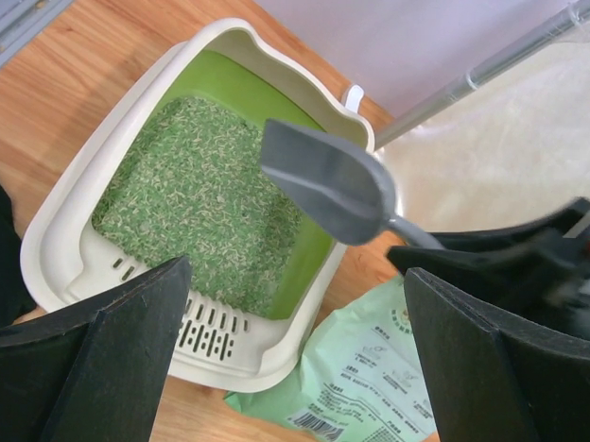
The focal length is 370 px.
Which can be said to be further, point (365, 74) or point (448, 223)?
point (365, 74)

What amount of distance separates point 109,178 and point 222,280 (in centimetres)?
17.1

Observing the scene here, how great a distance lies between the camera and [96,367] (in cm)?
8.3

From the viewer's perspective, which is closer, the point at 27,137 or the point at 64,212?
the point at 64,212

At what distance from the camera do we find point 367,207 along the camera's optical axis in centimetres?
29.0

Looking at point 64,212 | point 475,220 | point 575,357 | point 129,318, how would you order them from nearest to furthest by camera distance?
1. point 575,357
2. point 129,318
3. point 64,212
4. point 475,220

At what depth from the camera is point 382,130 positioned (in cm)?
51.0

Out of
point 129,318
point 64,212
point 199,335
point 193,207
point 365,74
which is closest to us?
point 129,318

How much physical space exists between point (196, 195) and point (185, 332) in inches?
6.78

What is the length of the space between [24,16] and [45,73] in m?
0.078

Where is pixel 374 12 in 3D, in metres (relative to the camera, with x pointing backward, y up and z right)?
(-0.598, 0.338, 0.130)

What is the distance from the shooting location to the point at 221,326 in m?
0.351

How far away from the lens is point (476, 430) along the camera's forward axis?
0.087 m

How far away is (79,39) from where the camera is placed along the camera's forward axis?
0.452m

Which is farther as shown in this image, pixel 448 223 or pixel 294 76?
pixel 448 223

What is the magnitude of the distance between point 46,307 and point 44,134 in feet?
0.695

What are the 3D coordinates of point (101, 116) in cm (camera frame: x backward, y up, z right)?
(-43.7, 12.4, -22.9)

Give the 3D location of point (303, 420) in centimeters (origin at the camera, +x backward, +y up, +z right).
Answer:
(-38.2, -21.0, 0.9)

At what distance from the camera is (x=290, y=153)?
328mm

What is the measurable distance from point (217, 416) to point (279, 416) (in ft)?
0.232

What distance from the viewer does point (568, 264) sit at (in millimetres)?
167

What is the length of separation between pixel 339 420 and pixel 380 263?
11.01 inches

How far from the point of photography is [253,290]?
455mm
